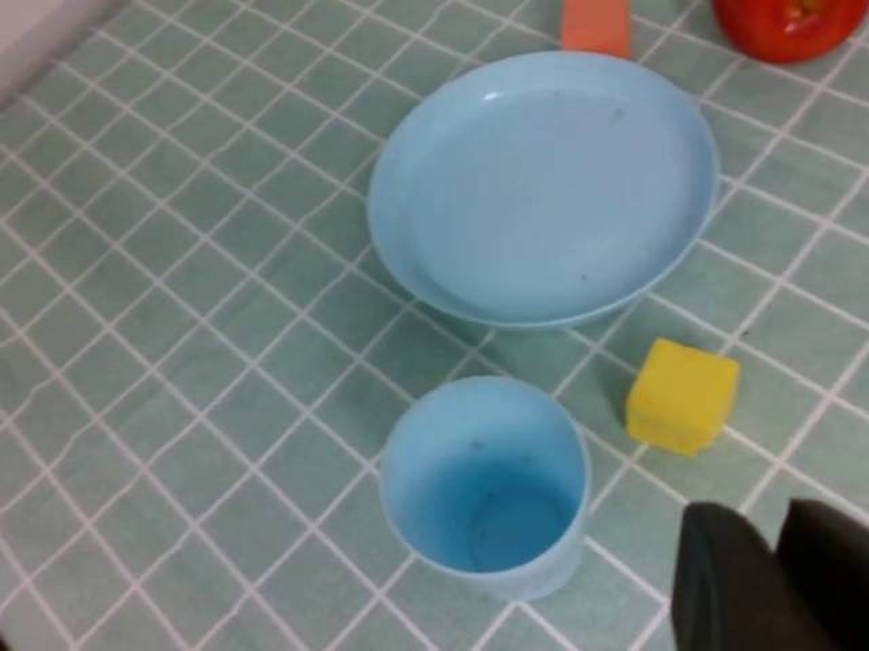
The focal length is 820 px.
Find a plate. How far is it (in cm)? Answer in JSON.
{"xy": [542, 183], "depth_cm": 46.3}
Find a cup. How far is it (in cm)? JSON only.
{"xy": [485, 487], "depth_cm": 36.8}
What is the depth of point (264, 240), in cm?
49.7
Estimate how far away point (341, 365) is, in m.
0.438
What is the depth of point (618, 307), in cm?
40.6
